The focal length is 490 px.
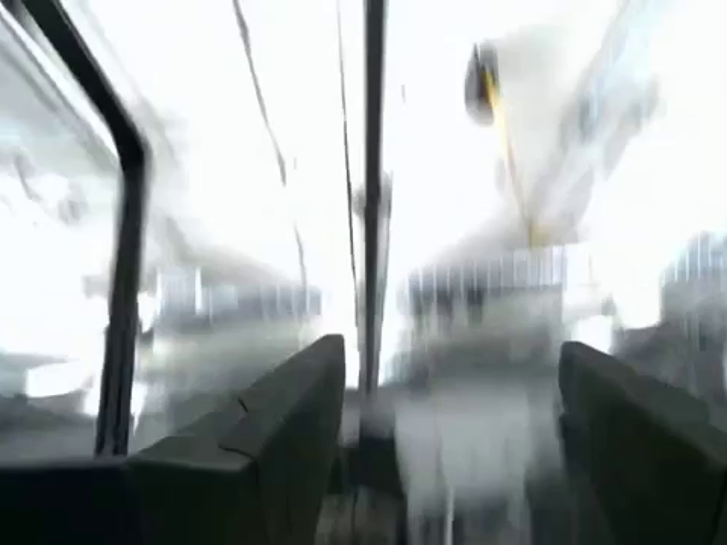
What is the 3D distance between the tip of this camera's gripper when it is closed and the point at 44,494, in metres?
0.083

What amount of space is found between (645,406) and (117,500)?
0.231 ft

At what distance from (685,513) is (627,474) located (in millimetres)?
13

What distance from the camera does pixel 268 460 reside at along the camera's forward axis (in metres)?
0.063

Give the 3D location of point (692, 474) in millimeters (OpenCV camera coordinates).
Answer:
(44, 27, 61)

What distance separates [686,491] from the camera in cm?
6.2

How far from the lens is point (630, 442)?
0.245 feet

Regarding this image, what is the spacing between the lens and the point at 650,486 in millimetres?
70

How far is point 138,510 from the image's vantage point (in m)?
0.038

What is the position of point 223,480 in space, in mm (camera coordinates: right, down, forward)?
(-15, 22, 53)

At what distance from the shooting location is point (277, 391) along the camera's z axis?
0.263 feet

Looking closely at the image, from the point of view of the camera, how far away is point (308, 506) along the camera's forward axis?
8.1 centimetres

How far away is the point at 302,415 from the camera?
0.075 m

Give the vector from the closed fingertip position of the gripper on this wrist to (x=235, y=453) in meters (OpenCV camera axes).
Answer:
(-0.036, 0.003, -0.047)

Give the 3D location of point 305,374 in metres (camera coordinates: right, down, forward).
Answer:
(-0.010, 0.018, 0.086)

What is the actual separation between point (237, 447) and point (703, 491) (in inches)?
2.36

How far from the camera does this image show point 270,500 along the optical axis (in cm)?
6.6

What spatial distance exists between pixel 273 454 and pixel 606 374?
0.058 meters

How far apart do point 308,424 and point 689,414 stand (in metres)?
0.058

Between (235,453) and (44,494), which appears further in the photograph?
(235,453)
